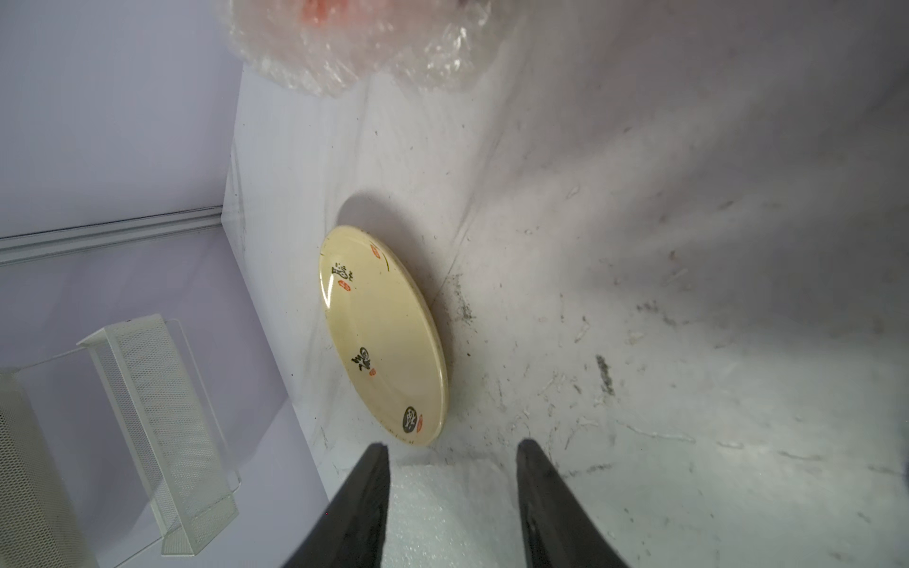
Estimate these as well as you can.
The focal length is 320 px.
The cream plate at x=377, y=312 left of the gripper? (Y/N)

Y

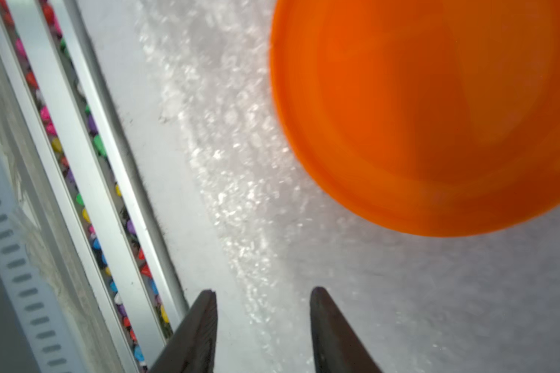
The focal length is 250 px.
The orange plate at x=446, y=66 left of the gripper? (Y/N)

N

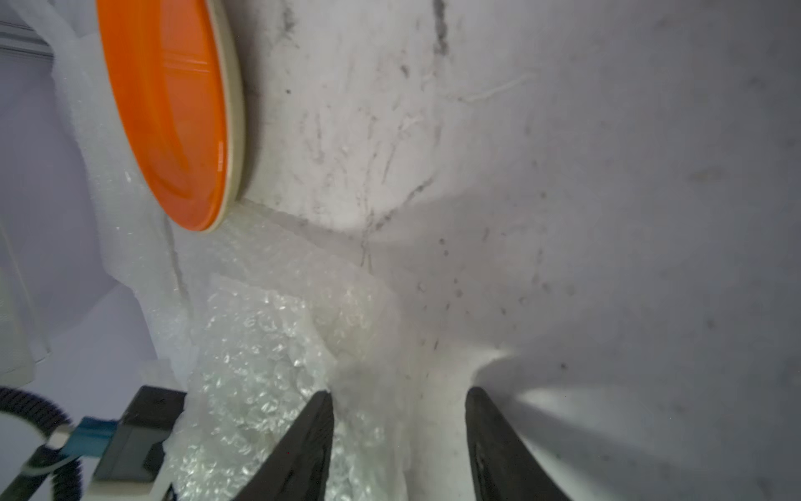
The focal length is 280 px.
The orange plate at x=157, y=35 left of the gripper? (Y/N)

Y

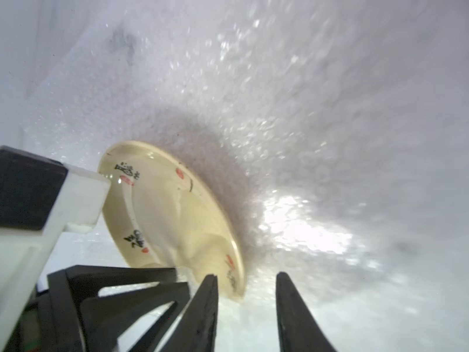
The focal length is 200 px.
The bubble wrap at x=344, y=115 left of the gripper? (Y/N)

N

